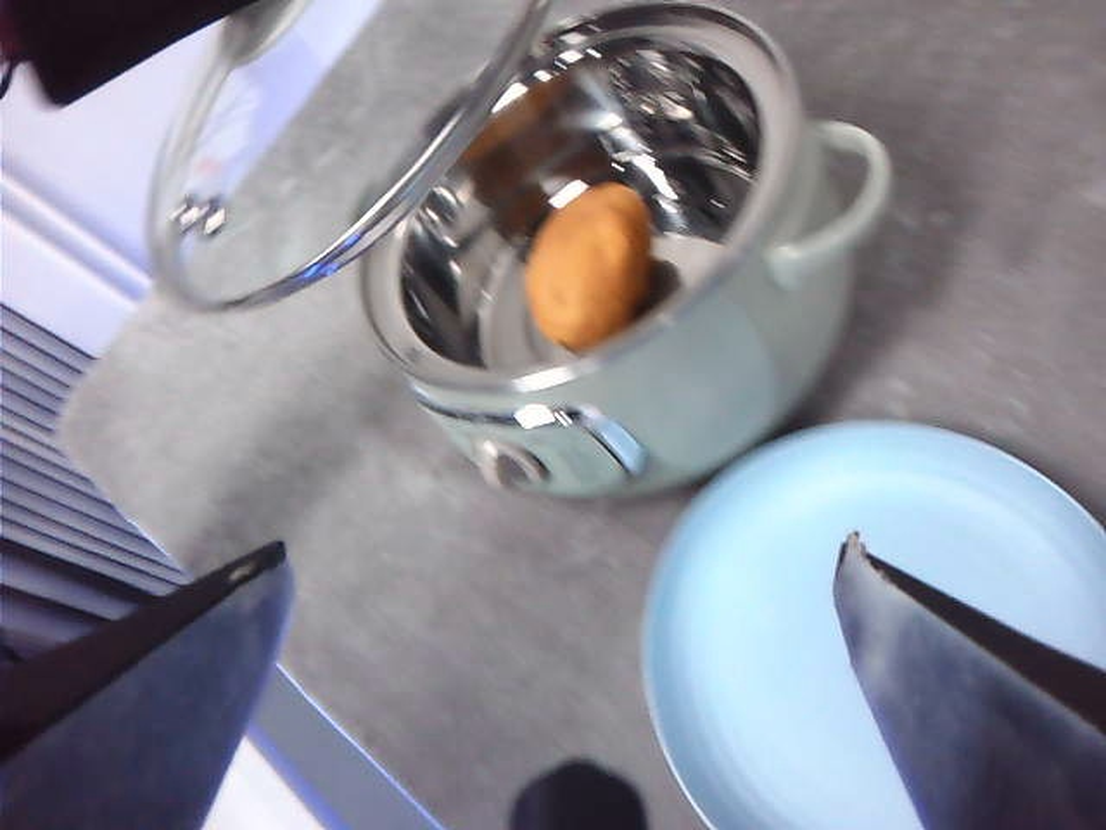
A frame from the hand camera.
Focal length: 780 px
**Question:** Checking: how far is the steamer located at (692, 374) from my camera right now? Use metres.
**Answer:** Maybe 0.335 metres.

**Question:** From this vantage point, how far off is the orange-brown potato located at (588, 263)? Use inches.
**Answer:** The depth is 15.6 inches.

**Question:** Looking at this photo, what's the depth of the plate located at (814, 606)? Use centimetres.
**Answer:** Roughly 36.0 centimetres from the viewpoint.

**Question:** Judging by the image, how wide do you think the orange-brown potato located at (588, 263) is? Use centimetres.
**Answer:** 6.6 centimetres, roughly.

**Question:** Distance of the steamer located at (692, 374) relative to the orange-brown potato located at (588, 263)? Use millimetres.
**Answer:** Somewhere around 95 millimetres.

